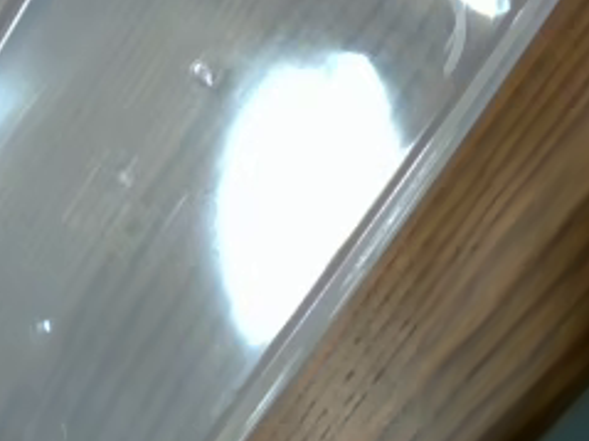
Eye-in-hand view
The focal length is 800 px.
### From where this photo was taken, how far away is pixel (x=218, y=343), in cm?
30.6 cm

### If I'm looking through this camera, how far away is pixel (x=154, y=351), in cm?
31.1 cm

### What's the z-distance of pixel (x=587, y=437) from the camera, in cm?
28.4 cm

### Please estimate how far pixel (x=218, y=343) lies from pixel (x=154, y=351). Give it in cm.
2.6 cm

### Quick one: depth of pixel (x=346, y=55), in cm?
29.2 cm

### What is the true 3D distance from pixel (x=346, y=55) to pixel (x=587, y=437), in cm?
16.0 cm

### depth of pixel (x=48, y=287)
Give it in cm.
31.7 cm

